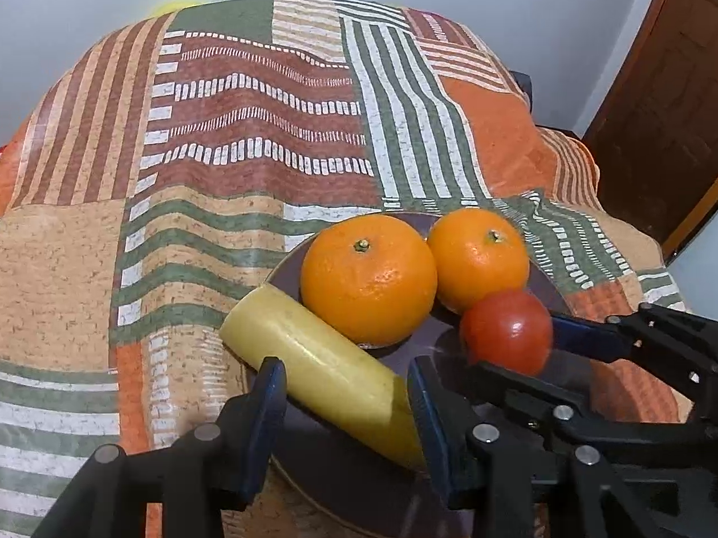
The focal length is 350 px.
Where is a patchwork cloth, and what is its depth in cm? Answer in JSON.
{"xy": [207, 137], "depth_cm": 23.2}
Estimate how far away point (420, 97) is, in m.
0.316
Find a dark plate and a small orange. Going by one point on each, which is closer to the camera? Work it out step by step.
Dark plate: pixel (376, 497), depth ~ 12.9 cm
Small orange: pixel (369, 276), depth ~ 15.0 cm
Depths: 12.9 < 15.0
Answer: dark plate
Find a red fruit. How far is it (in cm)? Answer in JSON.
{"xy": [506, 330], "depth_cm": 13.7}
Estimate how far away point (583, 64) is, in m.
1.305
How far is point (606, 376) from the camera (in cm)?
17.7
